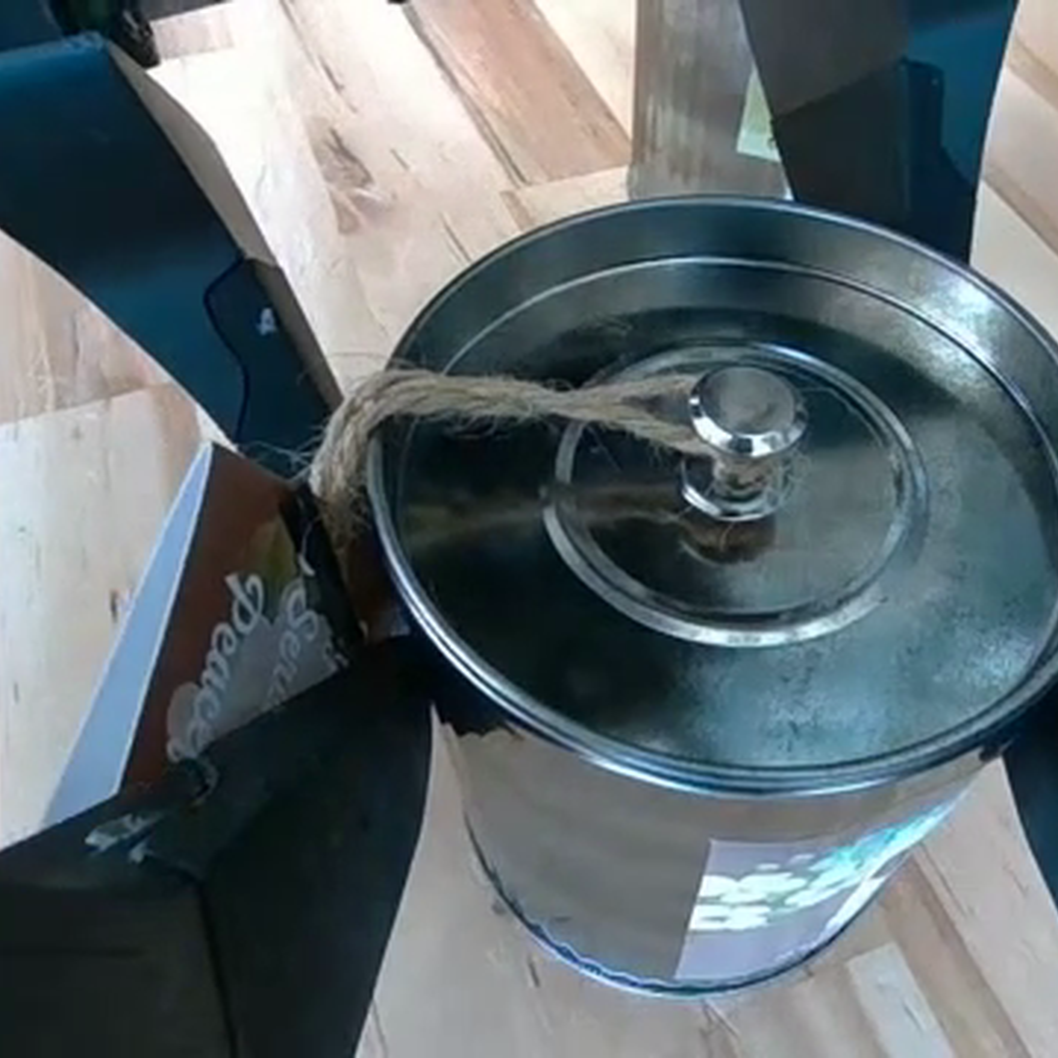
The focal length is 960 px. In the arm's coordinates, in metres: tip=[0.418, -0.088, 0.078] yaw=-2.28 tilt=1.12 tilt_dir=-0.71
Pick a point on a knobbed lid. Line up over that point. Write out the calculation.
Knobbed lid: pixel (745, 501)
Spot straight below the gripper: (720, 702)
Error right in the picture ~ 0.002 m
Error up in the picture ~ 0.007 m
Picture right, in the arm's axes = (cos(yaw), sin(yaw)) = (cos(-2.28), sin(-2.28)) = (-0.651, -0.759)
Picture up, in the arm's axes = (-sin(yaw), cos(yaw)) = (0.759, -0.651)
Move = error right * picture right + error up * picture up = 0.002 * (-0.651, -0.759) + 0.007 * (0.759, -0.651) = (0.004, -0.006) m
Target = tip + move = (0.418, -0.088) + (0.004, -0.006) = (0.422, -0.094) m
Length of the move = sqrt(0.004**2 + (-0.006)**2) = 0.007 m
Lined up before moving (within 0.02 m)? 0.007 < 0.02, so yes
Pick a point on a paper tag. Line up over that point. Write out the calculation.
Paper tag: pixel (230, 648)
Spot straight below the gripper: (720, 702)
Error right in the picture ~ -0.047 m
Error up in the picture ~ -0.008 m, after correcting for the viewing angle (in raw pixels, the point is above the landing spot)
Picture right, in the arm's axes = (cos(yaw), sin(yaw)) = (cos(-2.28), sin(-2.28)) = (-0.651, -0.759)
Picture up, in the arm's axes = (-sin(yaw), cos(yaw)) = (0.759, -0.651)
Move = error right * picture right + error up * picture up = -0.047 * (-0.651, -0.759) + (-0.008) * (0.759, -0.651) = (0.025, 0.041) m
Target = tip + move = (0.418, -0.088) + (0.025, 0.041) = (0.443, -0.047) m
Length of the move = sqrt(0.025**2 + 0.041**2) = 0.048 m
Lined up before moving (within 0.02 m)? 0.048 >= 0.02, so no
